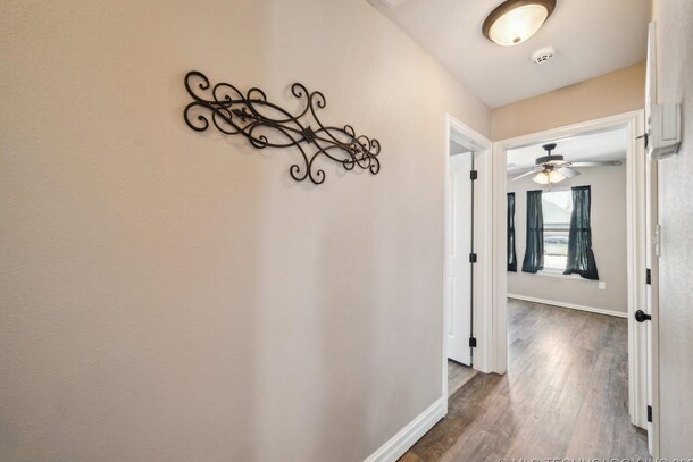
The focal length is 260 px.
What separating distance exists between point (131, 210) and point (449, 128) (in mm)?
1997

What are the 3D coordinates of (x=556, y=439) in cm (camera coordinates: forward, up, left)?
(167, -136, -136)

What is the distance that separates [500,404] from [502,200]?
5.69 feet

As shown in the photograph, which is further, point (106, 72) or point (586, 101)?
point (586, 101)

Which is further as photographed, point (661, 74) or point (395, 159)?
point (395, 159)

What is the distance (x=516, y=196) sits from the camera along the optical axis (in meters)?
5.27

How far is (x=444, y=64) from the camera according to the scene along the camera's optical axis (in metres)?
1.89

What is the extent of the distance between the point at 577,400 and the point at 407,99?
270 cm

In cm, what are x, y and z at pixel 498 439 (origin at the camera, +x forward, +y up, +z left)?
(166, -136, -98)

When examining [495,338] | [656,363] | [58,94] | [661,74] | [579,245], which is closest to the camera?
[58,94]

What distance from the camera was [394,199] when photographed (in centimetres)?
151

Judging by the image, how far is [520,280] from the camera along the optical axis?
17.2 ft

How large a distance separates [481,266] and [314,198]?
200 cm

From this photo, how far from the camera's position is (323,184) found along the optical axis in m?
1.15

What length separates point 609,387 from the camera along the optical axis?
7.42 feet

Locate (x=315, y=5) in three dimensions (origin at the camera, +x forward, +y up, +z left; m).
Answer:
(1.13, 0.99, 0.14)

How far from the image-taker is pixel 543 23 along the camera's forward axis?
1520 millimetres

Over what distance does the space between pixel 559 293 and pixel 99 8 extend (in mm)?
6420

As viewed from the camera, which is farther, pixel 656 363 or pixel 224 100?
pixel 656 363

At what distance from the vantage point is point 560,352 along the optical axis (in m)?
2.96

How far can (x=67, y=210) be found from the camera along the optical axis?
622 mm

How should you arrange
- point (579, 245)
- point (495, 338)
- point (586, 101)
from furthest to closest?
point (579, 245)
point (495, 338)
point (586, 101)

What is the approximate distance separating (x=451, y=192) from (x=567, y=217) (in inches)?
144
